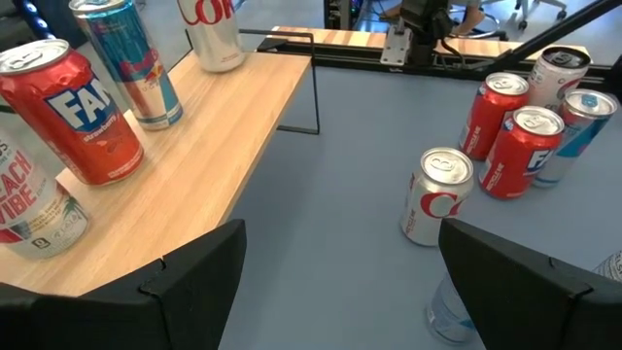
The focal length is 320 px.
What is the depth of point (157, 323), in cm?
5.8
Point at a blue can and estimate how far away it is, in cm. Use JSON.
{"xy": [109, 19], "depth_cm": 27.4}
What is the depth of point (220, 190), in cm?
30.6
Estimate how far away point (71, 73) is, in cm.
24.7
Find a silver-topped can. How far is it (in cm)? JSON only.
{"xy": [588, 108], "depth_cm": 37.9}
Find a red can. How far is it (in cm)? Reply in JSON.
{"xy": [52, 90], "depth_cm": 24.1}
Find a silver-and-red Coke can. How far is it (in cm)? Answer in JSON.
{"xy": [441, 181], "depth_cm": 33.1}
